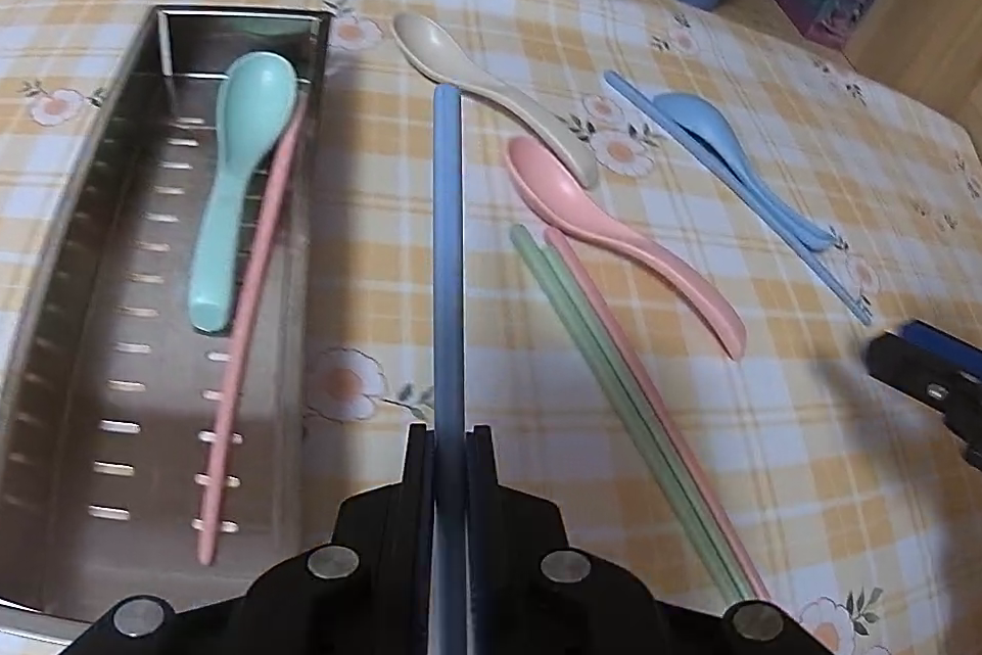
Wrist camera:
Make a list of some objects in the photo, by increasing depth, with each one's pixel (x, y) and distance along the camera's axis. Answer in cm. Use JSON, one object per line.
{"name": "pink chopstick", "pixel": [215, 480], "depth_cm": 19.3}
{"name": "mint green spoon", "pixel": [258, 93], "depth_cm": 28.5}
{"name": "pink spoon", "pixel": [544, 184], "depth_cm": 30.4}
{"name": "beige spoon", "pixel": [429, 48], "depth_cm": 34.1}
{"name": "blue spoon", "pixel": [693, 112], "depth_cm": 36.1}

